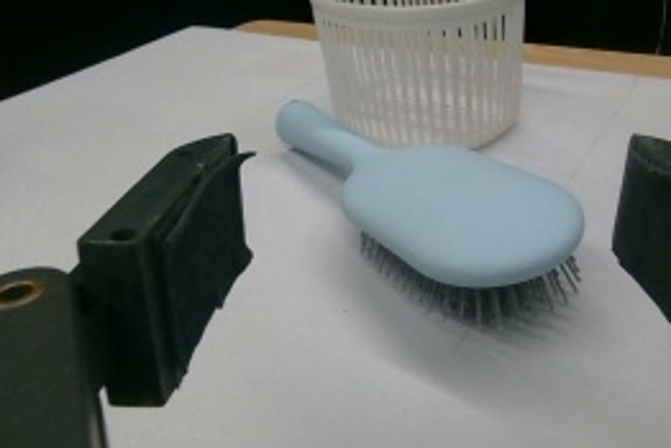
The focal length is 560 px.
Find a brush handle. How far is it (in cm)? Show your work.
Location: (308, 129)
Opposite edges: (315, 156), (336, 122)
Apparent size = sqrt((336 - 315)^2 + (156 - 122)^2) = 40 px
Physical size: about 2.4 cm
Distance = focal length * physical size / apparent size = 560 * 2.4 / 40 = 33.6 cm
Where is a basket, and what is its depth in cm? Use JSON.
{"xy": [418, 21], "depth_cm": 28.5}
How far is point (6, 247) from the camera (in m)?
0.303
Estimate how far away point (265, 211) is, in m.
0.305
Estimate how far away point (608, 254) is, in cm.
24.3
